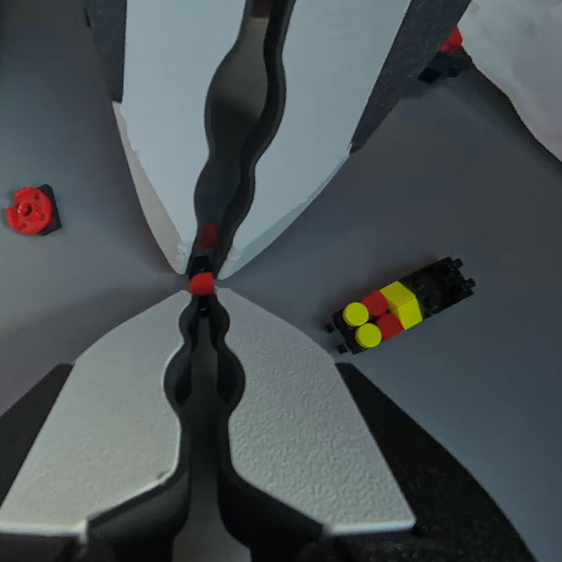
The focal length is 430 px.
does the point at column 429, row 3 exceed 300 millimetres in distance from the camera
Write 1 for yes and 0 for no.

0

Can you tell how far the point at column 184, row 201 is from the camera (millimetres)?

121

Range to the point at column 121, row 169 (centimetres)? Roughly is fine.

16

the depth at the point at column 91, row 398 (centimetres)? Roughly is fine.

8

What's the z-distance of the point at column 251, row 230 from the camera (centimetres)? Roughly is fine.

13

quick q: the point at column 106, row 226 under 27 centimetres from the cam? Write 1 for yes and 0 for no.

1

